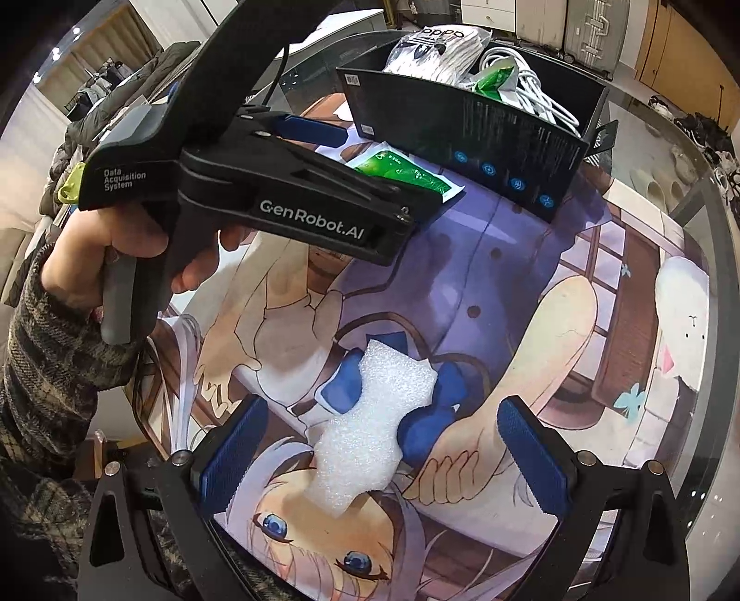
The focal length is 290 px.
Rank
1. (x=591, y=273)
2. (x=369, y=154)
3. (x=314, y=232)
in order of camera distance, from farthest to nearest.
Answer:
(x=369, y=154) > (x=591, y=273) > (x=314, y=232)

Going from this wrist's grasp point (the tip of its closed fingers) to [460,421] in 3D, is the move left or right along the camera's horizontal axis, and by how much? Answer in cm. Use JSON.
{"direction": "right", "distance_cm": 3.9}

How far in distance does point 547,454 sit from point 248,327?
0.181 meters

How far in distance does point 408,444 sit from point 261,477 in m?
0.096

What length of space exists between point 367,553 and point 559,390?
14.3 centimetres

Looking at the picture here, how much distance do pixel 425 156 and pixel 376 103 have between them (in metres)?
0.056

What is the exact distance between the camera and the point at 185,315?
0.191m

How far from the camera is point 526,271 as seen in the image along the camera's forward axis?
154 millimetres

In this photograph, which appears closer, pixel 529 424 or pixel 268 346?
pixel 529 424

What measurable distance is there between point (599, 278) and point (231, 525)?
11.80 inches

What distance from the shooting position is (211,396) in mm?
167

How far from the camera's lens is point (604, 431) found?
11.8 cm

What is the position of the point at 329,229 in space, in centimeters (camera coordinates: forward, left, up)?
(8.4, 1.7, 2.8)

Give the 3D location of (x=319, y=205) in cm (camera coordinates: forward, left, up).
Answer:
(7.8, 1.9, 3.4)

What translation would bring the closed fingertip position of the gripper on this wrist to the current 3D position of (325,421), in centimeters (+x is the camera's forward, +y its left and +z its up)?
(2.1, 3.4, -2.1)

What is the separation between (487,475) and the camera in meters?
0.127

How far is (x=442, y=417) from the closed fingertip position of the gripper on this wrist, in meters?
0.035

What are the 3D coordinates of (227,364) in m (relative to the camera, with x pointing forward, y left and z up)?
(0.172, 0.107, -0.030)

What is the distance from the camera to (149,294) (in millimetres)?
112

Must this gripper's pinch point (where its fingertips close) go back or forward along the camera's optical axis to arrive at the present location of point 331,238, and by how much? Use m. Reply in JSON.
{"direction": "back", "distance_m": 0.043}

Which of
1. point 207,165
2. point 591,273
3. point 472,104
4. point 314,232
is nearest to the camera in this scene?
point 207,165

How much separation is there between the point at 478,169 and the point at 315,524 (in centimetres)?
24.8

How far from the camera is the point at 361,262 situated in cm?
17.4

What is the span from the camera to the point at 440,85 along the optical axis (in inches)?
4.64

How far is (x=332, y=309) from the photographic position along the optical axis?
0.552ft

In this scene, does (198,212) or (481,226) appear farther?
(481,226)

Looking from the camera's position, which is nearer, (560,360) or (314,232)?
(314,232)
